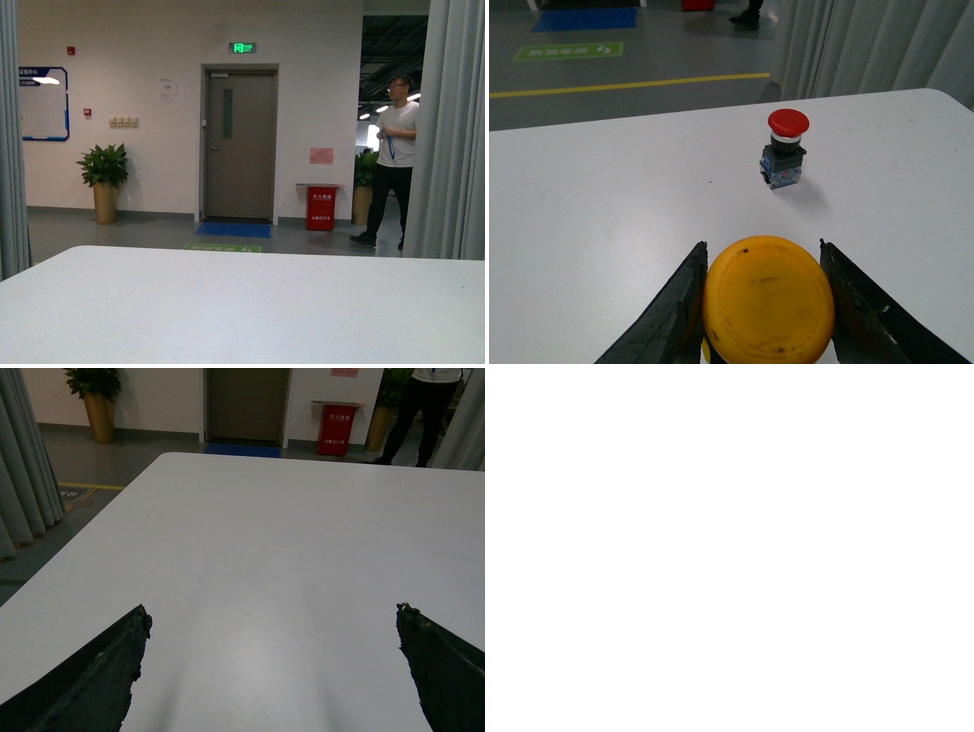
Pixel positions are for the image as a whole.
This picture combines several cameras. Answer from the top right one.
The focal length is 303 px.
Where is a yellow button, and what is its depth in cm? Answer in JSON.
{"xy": [769, 299], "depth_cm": 7.9}
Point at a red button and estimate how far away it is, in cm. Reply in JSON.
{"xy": [784, 155], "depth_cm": 29.2}
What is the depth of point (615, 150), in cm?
35.4
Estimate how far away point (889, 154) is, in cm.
36.0
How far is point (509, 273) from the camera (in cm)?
24.4
